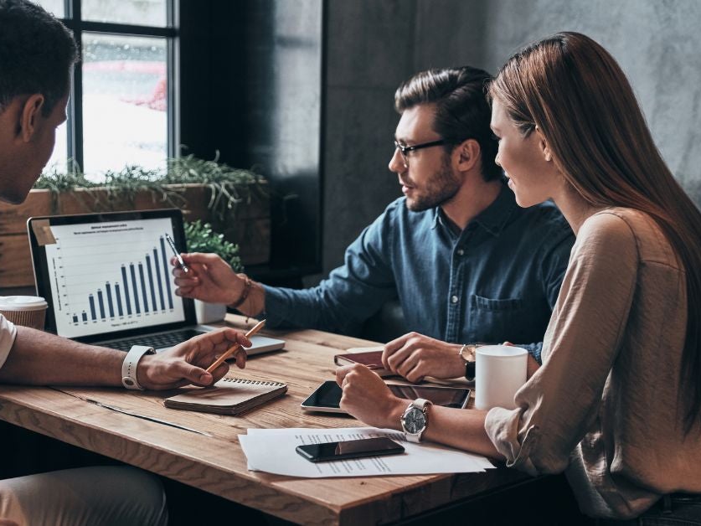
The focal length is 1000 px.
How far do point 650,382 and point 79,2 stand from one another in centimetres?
244

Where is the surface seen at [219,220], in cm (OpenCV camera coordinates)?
(-44, -14, 338)

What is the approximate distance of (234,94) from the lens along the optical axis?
375 cm

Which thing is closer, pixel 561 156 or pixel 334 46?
pixel 561 156

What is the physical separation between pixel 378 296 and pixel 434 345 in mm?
738

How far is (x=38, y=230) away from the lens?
2.36m

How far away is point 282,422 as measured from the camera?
180cm

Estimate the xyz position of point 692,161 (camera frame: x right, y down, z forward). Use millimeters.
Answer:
(1070, -319, 3090)

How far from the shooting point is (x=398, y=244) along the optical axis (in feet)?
9.04

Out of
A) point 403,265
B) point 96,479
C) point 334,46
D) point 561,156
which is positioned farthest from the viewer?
point 334,46

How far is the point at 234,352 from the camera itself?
2095 millimetres

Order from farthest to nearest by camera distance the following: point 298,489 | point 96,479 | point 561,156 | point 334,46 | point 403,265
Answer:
point 334,46, point 403,265, point 96,479, point 561,156, point 298,489

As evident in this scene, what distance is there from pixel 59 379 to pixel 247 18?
6.63 ft

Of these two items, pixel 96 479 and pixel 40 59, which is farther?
pixel 96 479

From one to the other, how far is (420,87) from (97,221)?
0.91m

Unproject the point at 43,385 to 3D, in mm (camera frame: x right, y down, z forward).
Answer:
(-615, 246, 2014)

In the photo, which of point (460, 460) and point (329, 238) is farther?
point (329, 238)

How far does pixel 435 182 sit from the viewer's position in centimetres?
261

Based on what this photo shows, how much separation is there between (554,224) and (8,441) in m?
1.42

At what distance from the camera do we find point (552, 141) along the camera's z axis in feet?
5.61

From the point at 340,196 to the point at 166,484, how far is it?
152cm

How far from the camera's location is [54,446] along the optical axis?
2385mm

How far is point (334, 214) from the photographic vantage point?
3708 millimetres
